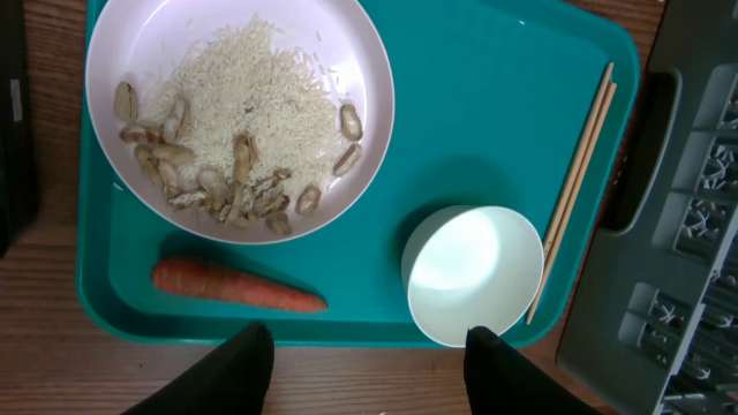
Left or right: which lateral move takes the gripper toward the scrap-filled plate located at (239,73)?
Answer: Left
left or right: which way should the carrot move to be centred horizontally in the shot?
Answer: Right
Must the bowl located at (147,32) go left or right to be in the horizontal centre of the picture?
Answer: Right
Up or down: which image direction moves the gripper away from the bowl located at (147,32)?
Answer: Down
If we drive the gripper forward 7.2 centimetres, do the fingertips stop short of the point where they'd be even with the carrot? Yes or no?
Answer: Yes
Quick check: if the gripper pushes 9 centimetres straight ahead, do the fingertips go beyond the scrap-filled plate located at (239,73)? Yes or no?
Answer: No
